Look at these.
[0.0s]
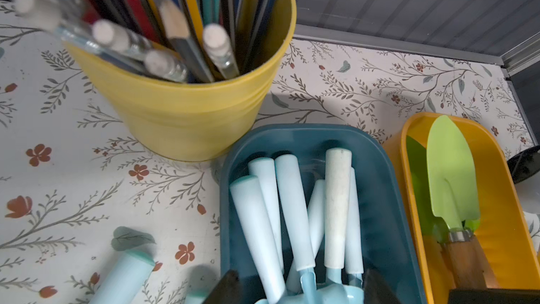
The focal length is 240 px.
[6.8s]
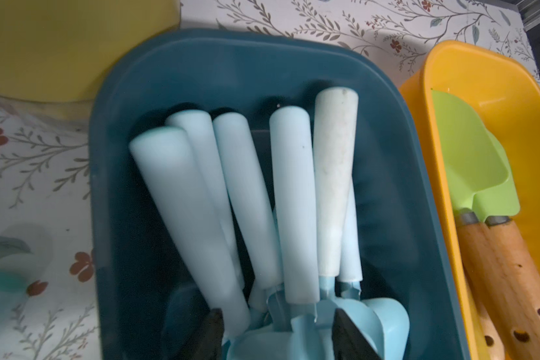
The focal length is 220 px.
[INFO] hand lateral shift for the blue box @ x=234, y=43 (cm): 2 left
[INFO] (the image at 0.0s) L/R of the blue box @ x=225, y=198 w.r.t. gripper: left
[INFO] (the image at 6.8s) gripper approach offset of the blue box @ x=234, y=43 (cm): 6
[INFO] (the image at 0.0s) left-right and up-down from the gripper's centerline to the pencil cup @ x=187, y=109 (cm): 5 left and 5 up
